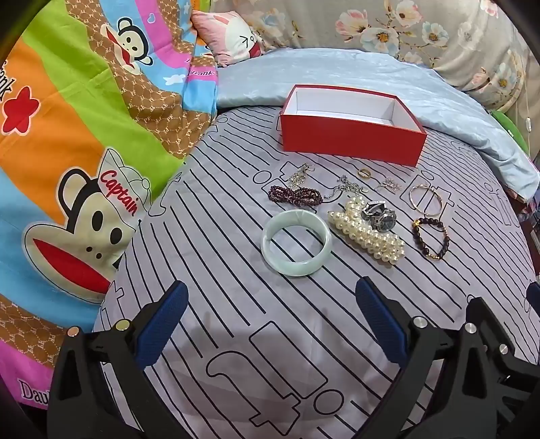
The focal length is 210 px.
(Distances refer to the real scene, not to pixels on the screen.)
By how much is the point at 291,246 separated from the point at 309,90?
0.354m

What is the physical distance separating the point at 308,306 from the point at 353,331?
49mm

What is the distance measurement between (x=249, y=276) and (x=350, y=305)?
103mm

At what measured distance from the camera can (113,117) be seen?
0.818 ft

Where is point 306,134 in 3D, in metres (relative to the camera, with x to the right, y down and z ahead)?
(0.054, -0.127, 0.289)

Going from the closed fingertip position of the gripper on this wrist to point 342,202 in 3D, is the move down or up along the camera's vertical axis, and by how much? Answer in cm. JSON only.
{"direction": "up", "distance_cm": 5.5}

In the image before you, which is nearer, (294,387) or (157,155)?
(294,387)

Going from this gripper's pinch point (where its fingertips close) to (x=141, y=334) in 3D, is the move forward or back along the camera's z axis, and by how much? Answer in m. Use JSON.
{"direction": "back", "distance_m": 0.070}

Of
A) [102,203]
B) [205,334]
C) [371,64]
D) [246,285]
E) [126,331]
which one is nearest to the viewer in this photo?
[126,331]

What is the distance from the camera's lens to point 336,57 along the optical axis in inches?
29.66

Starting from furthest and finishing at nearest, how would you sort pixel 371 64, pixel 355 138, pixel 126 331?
1. pixel 371 64
2. pixel 355 138
3. pixel 126 331

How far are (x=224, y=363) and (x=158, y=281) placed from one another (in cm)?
11.7

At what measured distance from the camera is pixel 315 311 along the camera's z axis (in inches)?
6.80

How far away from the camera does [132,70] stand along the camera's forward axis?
297 mm

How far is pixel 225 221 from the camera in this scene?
9.65 inches

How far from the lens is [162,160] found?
36.1 cm

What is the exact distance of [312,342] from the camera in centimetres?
15.5

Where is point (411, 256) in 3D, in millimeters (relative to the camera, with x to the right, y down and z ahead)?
(158, 42, 190)

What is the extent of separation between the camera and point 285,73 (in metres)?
0.539

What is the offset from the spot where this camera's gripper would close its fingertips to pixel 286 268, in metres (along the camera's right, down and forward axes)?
(0.015, 0.011, 0.059)

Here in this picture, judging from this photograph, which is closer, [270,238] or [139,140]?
[270,238]

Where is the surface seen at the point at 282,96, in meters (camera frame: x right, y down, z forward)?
(0.029, -0.280, 0.416)

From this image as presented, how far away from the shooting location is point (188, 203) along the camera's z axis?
10.50 inches

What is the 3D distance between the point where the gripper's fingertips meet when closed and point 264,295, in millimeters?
69

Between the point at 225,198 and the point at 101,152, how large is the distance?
0.679 feet

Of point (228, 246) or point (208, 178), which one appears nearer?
point (228, 246)

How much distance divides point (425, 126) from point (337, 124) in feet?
1.000
